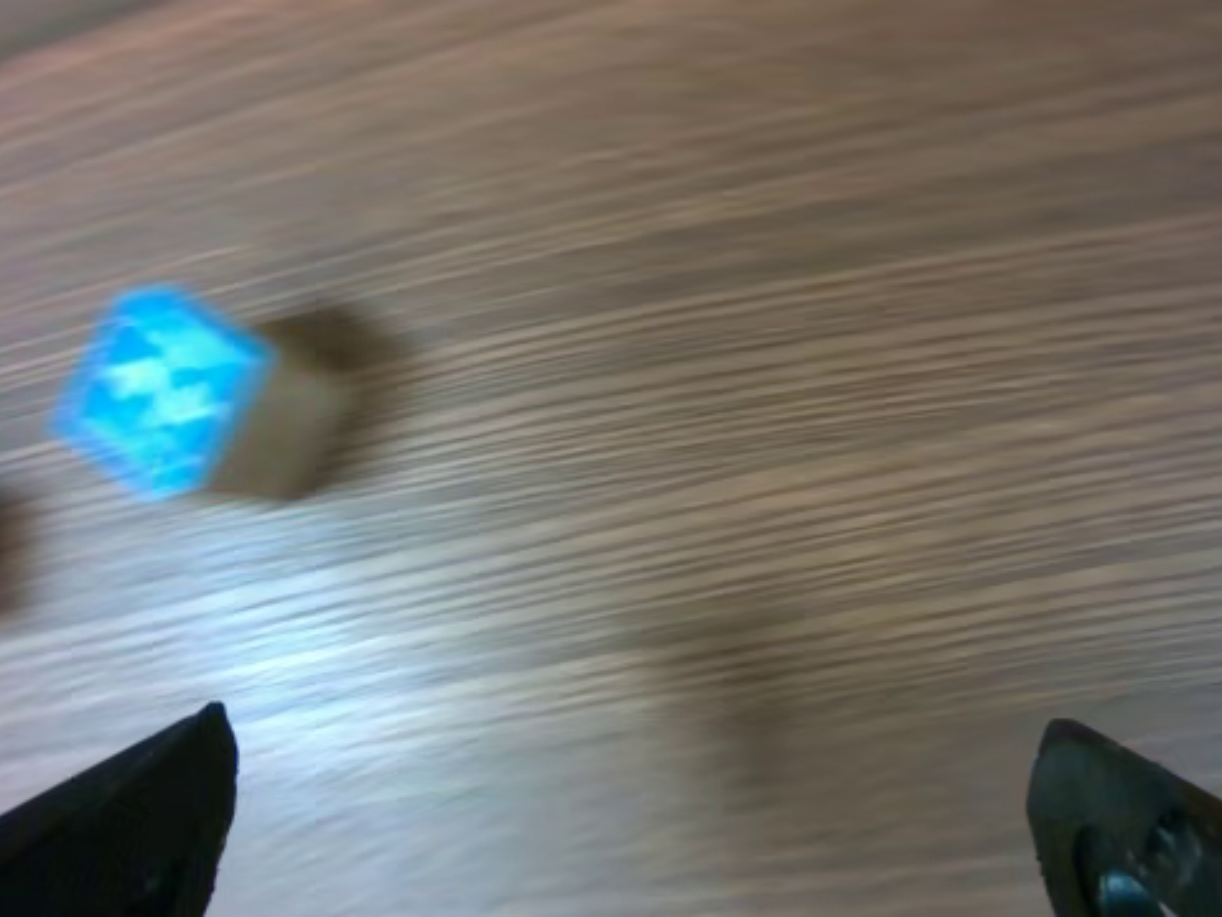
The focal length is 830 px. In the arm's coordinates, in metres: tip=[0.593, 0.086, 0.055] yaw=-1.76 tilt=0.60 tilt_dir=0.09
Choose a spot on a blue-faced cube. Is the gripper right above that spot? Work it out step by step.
Blue-faced cube: at (202, 411)
Spot straight below the gripper: (691, 691)
Offset right in the picture ~ -0.080 m
Offset up in the picture ~ 0.048 m
Picture right, in the arm's axes = (cos(yaw), sin(yaw)) = (cos(-1.76), sin(-1.76)) = (-0.188, -0.982)
Picture up, in the arm's axes = (-sin(yaw), cos(yaw)) = (0.982, -0.188)
Move = offset right * picture right + offset up * picture up = -0.080 * (-0.188, -0.982) + 0.048 * (0.982, -0.188) = (0.062, 0.070) m
Target = tip + move = (0.593, 0.086) + (0.062, 0.070) = (0.655, 0.156) m
Length of the move = sqrt(0.062**2 + 0.070**2) = 0.094 m
Lined up (within 0.02 m)? 0.094 >= 0.02, so no
